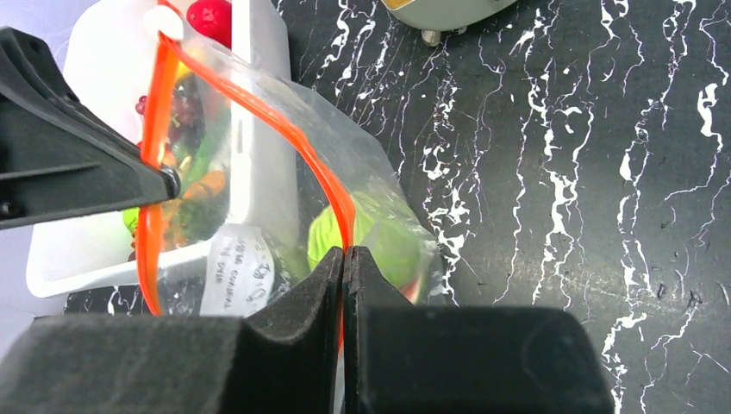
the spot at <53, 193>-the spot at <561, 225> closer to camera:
the spot at <53, 193>
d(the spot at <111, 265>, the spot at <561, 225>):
54.6 centimetres
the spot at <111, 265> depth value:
49.2 centimetres
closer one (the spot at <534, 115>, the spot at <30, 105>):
the spot at <30, 105>
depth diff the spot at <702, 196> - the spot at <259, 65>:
-8.9 centimetres
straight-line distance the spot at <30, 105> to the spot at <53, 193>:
4.1 centimetres
